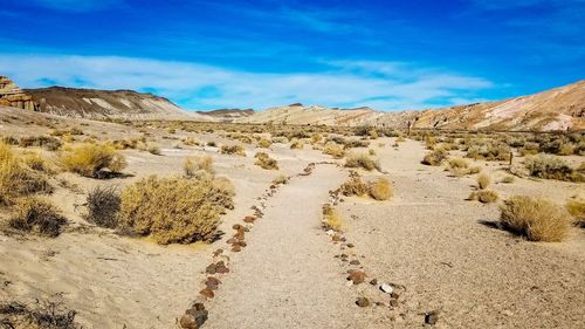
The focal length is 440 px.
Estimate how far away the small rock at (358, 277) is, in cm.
748.4
